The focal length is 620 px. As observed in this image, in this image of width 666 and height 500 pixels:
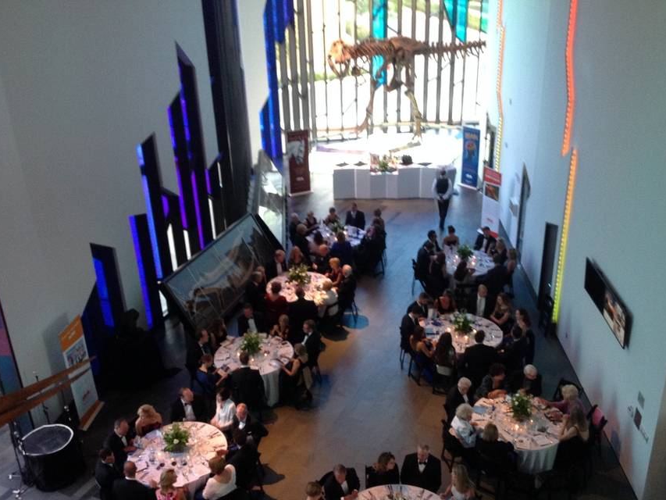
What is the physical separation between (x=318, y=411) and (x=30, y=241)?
4.21 m

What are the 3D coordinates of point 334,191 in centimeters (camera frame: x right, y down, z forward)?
(4, -157, 1655)

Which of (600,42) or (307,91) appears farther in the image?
(307,91)

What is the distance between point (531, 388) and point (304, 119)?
14.9 meters

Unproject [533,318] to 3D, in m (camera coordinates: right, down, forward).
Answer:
(3.40, 1.16, 10.47)

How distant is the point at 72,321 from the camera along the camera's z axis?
822cm

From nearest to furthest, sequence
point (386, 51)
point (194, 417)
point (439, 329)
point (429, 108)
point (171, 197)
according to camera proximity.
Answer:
point (194, 417) → point (439, 329) → point (171, 197) → point (386, 51) → point (429, 108)

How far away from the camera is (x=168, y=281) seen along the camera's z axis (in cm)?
945

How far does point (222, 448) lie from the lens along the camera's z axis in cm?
684

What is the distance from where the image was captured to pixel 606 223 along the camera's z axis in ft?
24.6

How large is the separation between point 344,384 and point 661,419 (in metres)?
4.28

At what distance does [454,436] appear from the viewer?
6.90m

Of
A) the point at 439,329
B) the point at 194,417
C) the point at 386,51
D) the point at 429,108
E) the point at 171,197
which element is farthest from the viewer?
the point at 429,108

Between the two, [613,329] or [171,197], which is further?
[171,197]

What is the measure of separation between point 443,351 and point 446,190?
651 cm

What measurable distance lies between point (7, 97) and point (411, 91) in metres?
14.1

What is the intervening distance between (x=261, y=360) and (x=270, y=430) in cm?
94

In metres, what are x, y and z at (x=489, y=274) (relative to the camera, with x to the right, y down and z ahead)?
(2.62, 0.41, 10.35)

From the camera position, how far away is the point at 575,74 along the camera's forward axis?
886cm

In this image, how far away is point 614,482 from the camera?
22.8 ft

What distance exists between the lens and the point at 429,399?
8.57m

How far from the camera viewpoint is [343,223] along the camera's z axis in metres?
14.7

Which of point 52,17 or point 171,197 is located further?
point 171,197
